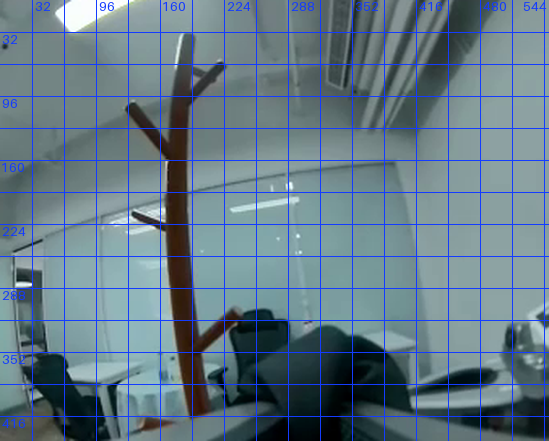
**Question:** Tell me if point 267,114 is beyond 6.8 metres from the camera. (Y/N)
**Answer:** N

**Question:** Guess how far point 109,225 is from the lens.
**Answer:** 2.65 metres

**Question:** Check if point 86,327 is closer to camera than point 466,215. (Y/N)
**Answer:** N

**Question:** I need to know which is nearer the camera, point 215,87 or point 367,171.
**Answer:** point 367,171

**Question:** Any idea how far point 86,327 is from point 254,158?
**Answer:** 2.66 metres

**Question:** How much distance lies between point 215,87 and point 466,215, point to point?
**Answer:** 3.05 metres

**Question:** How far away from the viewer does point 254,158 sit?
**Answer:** 2.64 metres

